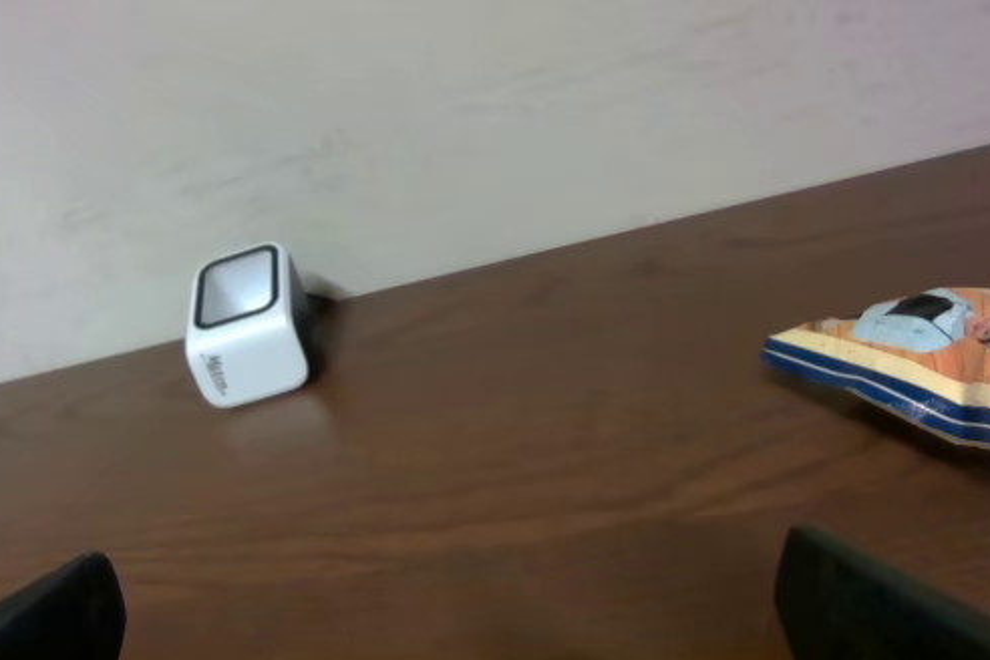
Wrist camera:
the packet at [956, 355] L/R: right
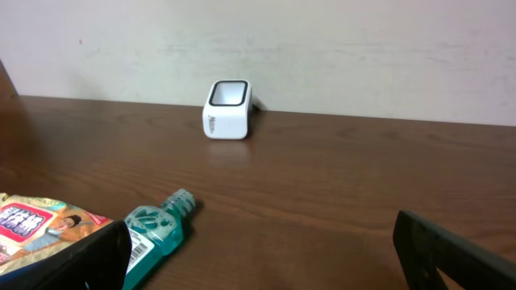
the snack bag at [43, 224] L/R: left
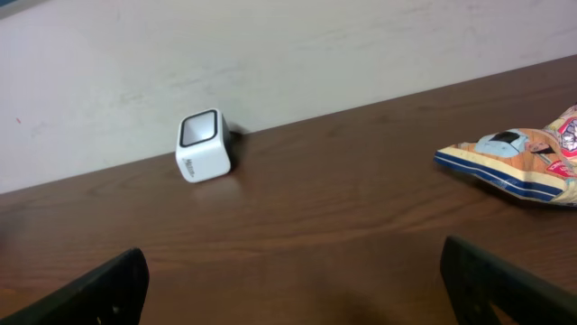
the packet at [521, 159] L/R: right
